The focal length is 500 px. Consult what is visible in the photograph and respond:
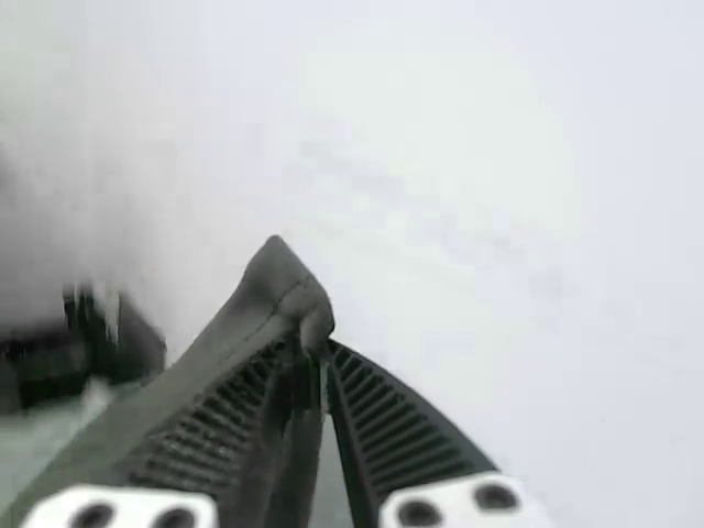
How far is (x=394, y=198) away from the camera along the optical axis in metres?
0.489

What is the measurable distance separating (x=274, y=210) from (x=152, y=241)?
386mm

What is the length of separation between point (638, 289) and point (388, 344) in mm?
264

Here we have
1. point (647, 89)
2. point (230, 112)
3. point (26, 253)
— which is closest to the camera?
point (647, 89)

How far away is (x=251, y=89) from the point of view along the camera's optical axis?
60.1 cm

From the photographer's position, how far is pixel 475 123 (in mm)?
407

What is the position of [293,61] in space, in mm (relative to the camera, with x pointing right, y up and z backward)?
(-57, 212, -540)

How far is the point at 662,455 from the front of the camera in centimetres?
37.6

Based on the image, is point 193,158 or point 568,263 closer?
point 568,263

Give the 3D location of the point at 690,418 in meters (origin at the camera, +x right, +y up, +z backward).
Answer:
(0.245, -0.114, -0.355)

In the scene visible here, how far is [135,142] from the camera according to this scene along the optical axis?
2.793 feet

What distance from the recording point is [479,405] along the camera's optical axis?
1.592 feet

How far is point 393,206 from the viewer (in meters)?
0.493

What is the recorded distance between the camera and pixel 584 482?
1.402 ft

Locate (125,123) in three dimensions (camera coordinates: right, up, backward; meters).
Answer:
(-0.377, 0.229, -0.860)

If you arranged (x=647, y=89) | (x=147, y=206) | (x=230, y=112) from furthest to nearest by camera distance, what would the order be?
(x=147, y=206) > (x=230, y=112) > (x=647, y=89)

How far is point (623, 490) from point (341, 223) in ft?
1.159

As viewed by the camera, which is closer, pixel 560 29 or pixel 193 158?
pixel 560 29

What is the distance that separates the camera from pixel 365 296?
21.82 inches

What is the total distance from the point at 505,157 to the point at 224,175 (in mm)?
415

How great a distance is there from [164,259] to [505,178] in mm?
671

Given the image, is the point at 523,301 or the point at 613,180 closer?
the point at 613,180

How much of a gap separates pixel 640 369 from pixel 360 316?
284mm
